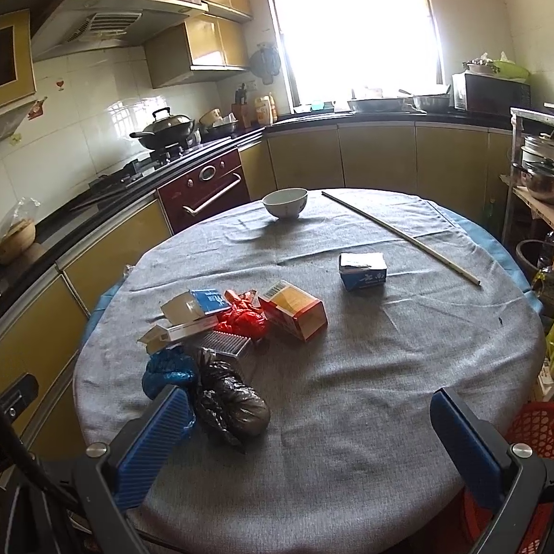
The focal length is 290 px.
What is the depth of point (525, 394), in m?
0.26
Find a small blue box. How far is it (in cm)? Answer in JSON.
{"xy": [358, 270], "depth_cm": 42.4}
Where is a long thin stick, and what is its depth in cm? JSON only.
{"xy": [443, 259], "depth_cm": 47.7}
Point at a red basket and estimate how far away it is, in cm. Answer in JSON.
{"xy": [538, 422], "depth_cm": 29.1}
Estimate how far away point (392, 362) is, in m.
0.34
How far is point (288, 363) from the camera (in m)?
0.36
